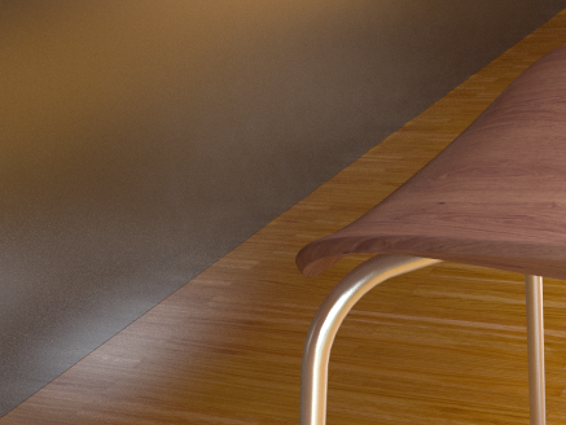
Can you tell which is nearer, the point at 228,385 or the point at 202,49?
the point at 228,385

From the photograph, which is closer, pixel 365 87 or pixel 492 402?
pixel 492 402

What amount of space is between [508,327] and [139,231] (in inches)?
17.7

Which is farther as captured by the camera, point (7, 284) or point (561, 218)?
point (7, 284)

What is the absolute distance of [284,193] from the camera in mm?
1656

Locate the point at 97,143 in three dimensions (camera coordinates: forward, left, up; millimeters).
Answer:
(1303, 206, 78)

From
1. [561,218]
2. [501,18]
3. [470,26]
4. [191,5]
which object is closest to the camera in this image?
[561,218]

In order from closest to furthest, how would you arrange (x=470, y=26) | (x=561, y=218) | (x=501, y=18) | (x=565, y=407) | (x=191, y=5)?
1. (x=561, y=218)
2. (x=565, y=407)
3. (x=191, y=5)
4. (x=470, y=26)
5. (x=501, y=18)

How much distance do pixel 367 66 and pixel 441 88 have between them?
308 millimetres

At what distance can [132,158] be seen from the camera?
1.36 meters

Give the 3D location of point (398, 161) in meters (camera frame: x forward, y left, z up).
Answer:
(1.81, -0.18, 0.08)

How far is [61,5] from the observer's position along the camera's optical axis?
1.24 m

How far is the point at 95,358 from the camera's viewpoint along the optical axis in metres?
1.30

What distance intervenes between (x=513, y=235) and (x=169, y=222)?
3.21ft

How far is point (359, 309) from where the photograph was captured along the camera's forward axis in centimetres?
132

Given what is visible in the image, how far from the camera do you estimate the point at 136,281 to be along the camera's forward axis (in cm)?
138

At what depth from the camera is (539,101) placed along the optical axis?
673 millimetres

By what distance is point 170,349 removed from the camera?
1293 mm

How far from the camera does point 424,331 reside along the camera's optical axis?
124cm

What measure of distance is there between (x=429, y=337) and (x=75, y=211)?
408mm

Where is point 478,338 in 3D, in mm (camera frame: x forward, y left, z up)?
(1204, -206, -133)

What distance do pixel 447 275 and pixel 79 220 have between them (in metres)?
0.43

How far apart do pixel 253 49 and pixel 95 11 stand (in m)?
0.33
